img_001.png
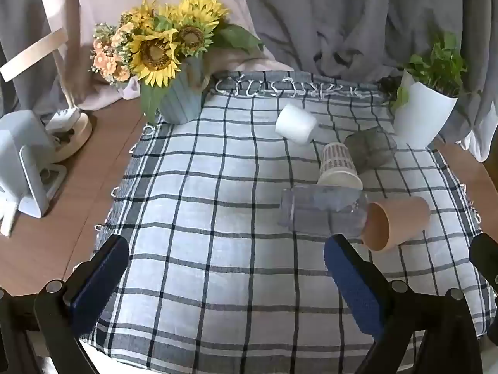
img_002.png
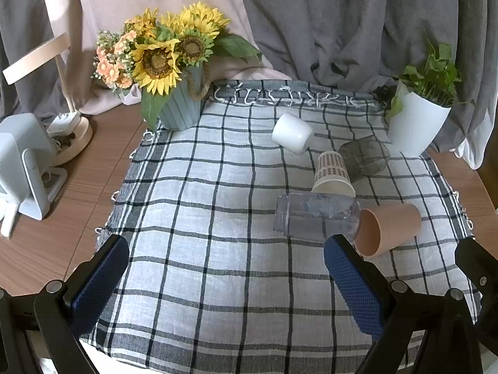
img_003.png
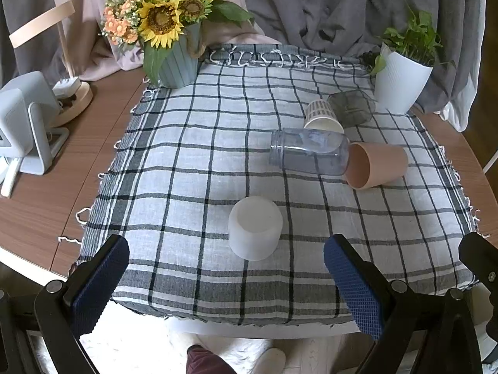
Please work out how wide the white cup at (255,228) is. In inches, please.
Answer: Approximately 2.4 inches.
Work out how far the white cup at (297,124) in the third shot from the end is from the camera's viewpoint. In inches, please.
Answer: Approximately 16.3 inches.
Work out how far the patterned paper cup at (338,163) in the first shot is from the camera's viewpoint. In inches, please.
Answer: Approximately 12.8 inches.
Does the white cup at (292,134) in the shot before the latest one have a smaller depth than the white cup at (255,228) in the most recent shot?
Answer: No.
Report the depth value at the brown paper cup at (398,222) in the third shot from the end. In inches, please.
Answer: Approximately 9.7 inches.
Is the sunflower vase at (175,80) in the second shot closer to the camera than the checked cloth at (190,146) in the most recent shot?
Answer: Yes.
